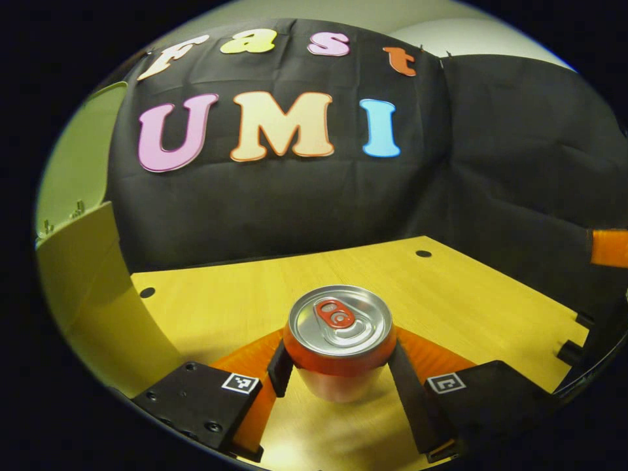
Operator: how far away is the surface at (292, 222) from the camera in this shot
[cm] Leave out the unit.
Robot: 69.8
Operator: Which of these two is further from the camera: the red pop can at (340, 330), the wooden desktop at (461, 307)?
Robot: wooden desktop
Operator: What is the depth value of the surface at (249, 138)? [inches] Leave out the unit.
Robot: 22.4
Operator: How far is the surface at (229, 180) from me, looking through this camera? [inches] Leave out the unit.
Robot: 23.5
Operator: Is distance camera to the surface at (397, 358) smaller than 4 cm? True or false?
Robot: false
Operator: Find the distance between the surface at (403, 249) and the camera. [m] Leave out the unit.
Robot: 0.621
